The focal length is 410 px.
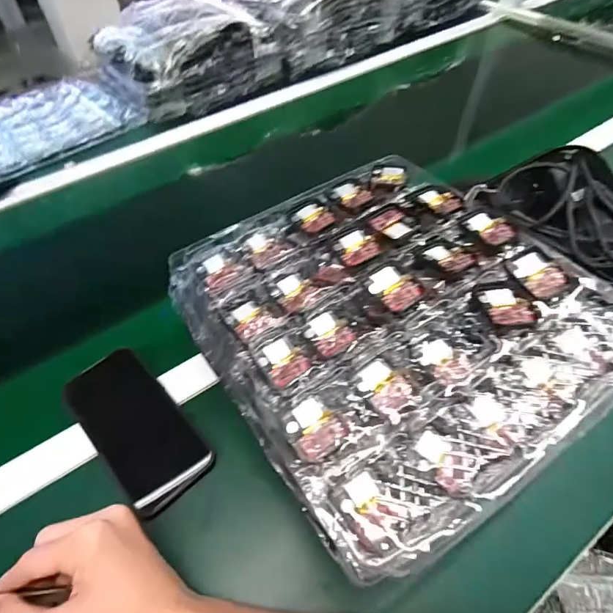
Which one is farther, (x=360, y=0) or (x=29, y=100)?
(x=360, y=0)

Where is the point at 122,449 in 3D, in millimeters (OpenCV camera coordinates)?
(-169, 131, 360)

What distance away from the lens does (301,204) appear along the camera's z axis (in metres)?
0.393

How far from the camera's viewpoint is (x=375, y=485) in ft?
0.816

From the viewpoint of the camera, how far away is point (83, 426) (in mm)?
368

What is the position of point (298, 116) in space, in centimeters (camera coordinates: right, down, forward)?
(-2.0, -41.6, 90.7)

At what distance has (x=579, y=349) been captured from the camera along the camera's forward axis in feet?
1.020

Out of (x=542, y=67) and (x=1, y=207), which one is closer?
(x=1, y=207)

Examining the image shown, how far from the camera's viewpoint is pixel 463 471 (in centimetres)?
24.9

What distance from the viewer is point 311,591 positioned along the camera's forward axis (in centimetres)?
31.1

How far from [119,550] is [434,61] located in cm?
121.6

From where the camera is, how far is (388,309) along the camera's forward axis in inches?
12.17

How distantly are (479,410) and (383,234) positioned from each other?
15.8cm

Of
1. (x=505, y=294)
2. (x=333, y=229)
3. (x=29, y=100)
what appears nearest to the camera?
(x=505, y=294)

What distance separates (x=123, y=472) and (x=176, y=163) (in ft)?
2.115

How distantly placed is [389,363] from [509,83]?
117.3 centimetres

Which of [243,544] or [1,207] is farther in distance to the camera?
[1,207]

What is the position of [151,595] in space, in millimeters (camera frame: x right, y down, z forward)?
(-99, 183, 248)

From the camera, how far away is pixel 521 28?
1.034m

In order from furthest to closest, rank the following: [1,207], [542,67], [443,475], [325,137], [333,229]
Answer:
[542,67] > [325,137] > [1,207] > [333,229] > [443,475]

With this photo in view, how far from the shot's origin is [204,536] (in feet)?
1.101

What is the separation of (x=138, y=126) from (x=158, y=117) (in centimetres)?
3.7

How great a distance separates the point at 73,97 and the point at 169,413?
0.680 meters
